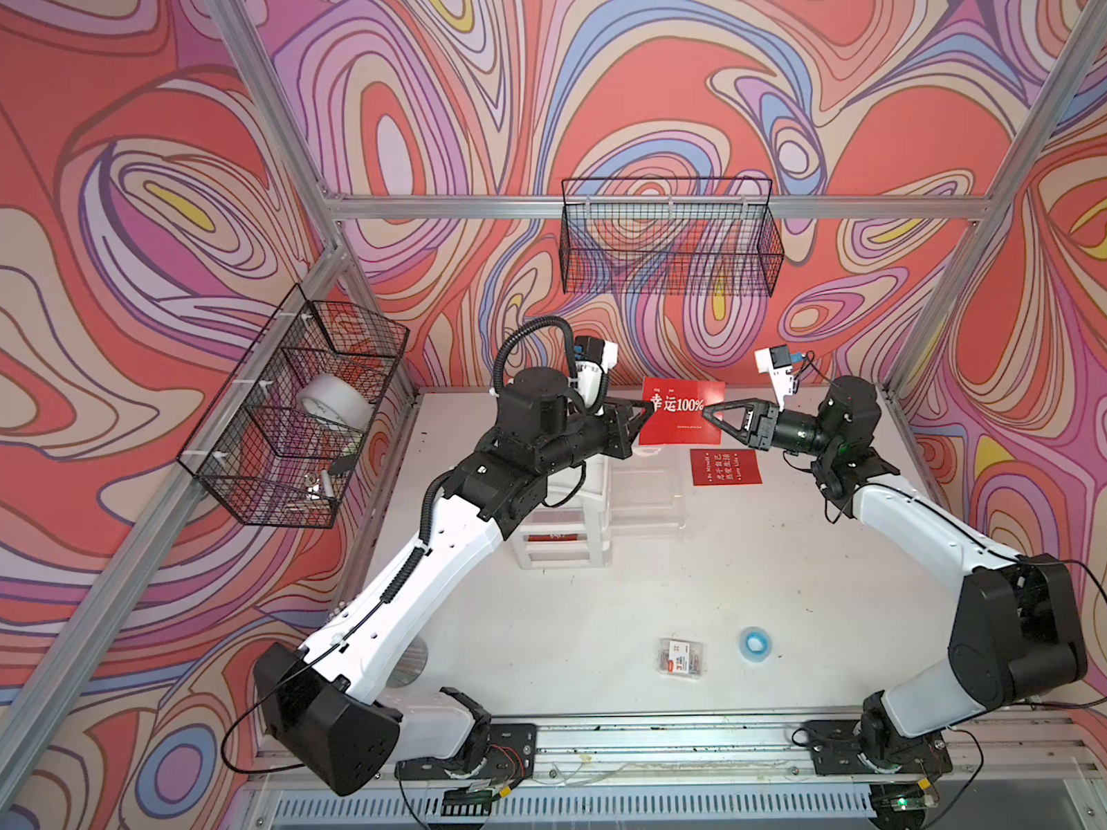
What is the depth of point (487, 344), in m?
1.170
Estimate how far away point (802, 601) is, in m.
0.911
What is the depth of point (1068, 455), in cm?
76.9
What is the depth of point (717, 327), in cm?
114.6
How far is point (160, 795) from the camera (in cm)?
59.7
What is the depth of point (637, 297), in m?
1.091
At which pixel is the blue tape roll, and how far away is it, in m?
(756, 643), 0.846 m
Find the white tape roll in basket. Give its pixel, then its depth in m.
(322, 395), 0.767 m
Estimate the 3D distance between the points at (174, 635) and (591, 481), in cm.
56.3
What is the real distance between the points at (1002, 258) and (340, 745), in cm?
118.5
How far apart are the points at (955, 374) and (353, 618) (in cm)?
112.0
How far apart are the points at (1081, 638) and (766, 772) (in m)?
0.464
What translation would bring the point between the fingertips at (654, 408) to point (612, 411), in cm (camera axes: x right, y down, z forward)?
-5.3, 0.9, -9.7
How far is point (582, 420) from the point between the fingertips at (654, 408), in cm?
12.7
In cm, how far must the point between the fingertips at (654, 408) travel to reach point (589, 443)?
13.1
